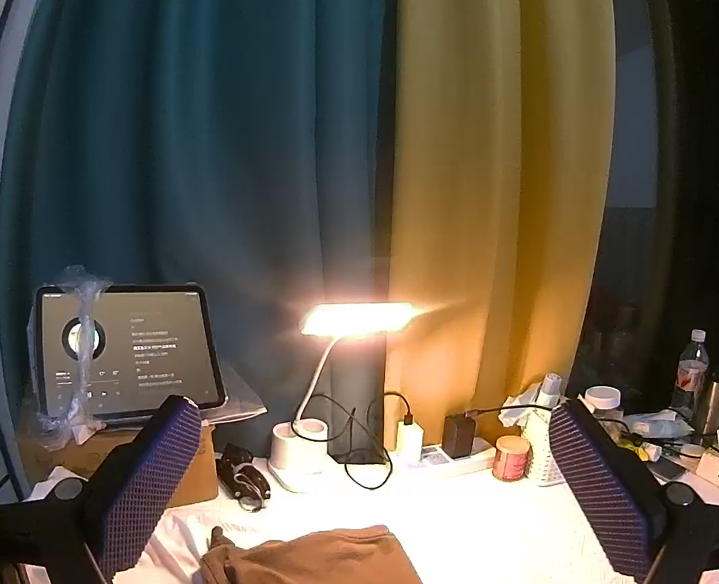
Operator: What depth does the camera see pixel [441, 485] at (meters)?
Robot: 0.602 m.
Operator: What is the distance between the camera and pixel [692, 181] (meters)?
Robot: 0.882 m.
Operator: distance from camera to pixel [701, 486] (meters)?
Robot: 0.471 m.
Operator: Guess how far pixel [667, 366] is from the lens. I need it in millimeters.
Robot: 946 mm.
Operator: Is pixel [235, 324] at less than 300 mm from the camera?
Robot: No.
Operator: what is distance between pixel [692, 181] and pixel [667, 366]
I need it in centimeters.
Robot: 54.5 cm.
